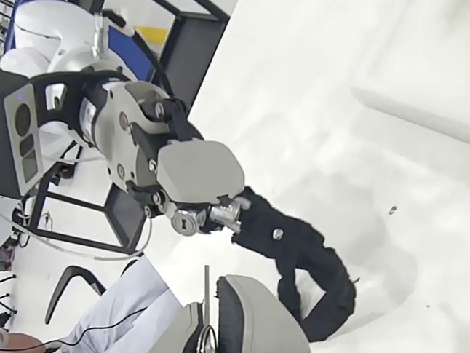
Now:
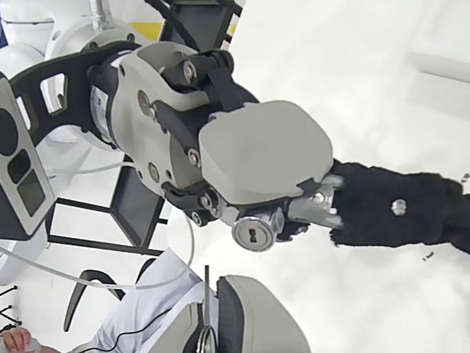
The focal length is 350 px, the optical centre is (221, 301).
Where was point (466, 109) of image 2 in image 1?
[401, 145]
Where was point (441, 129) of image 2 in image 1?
[378, 163]
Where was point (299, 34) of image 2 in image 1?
[269, 60]
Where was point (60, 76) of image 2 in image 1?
moved
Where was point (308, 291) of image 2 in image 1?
hidden
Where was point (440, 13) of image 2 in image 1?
[382, 52]
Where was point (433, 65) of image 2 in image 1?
[371, 101]
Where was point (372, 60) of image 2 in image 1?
[327, 91]
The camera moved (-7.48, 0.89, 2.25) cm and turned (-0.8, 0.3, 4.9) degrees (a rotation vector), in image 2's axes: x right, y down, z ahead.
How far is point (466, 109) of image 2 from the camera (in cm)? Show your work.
In image 1: (401, 145)
Lens distortion: too large to triangulate
Estimated depth ≈ 33.2 cm
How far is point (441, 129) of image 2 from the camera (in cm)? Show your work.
In image 1: (378, 163)
Lens distortion: too large to triangulate
Estimated depth ≈ 35.0 cm
